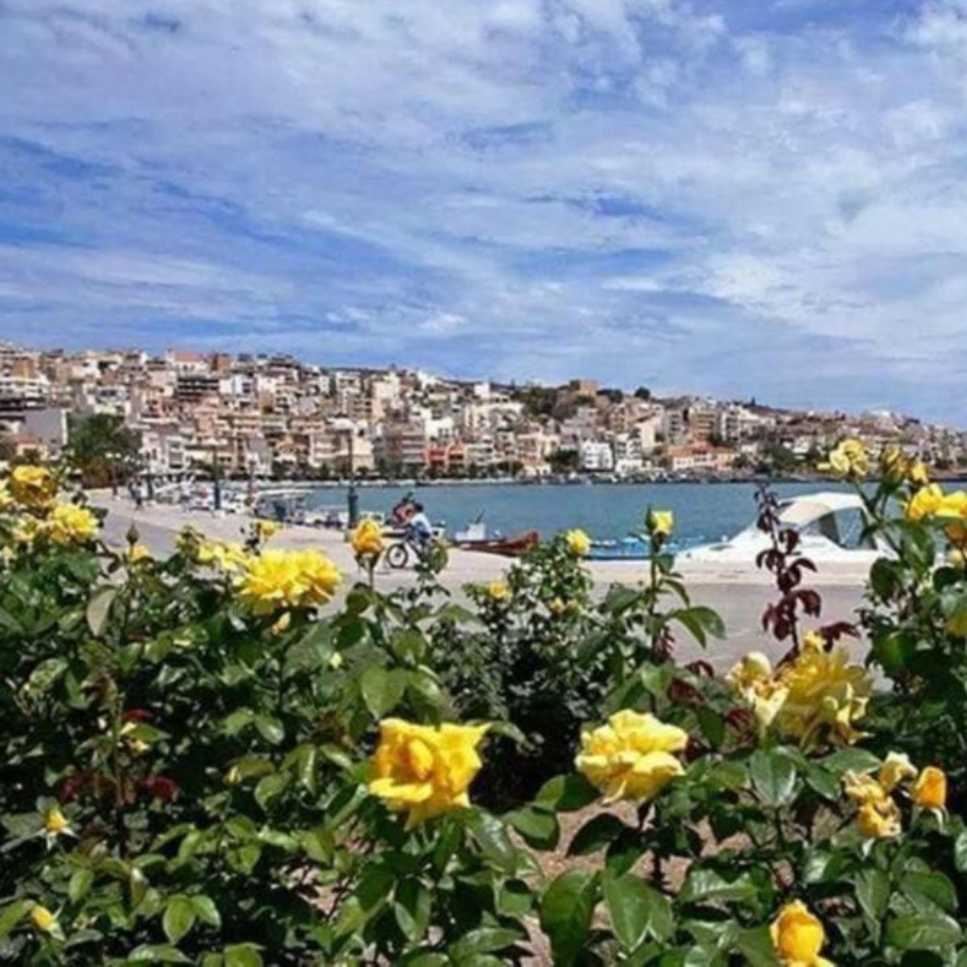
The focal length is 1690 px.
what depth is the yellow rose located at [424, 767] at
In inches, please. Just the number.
48.7
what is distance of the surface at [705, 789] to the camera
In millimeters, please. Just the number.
1265
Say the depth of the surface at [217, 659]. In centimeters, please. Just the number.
135.5
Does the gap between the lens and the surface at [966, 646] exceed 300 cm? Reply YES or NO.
NO
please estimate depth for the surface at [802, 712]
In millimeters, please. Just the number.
1296
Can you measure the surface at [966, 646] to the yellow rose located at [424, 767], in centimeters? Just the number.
42.5
